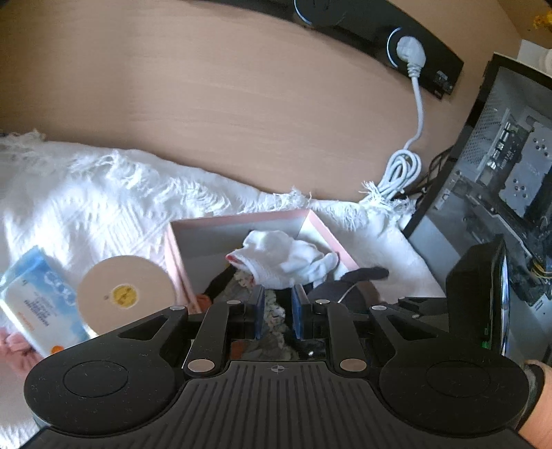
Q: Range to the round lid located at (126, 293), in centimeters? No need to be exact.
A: 15 cm
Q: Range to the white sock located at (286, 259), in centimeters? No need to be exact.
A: 28 cm
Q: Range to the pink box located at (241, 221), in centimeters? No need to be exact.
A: 30 cm
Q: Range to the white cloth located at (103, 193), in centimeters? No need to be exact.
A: 24 cm
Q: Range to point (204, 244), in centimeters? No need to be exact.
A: 30 cm
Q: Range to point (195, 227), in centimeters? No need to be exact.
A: 27 cm
